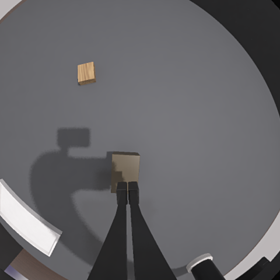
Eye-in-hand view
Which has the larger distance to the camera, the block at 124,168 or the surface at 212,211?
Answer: The farther one is the surface at 212,211.
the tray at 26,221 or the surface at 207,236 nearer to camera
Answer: The tray at 26,221 is closer to the camera.
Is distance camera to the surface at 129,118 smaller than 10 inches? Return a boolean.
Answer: true
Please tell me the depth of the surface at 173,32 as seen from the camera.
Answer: It's about 204 millimetres away.
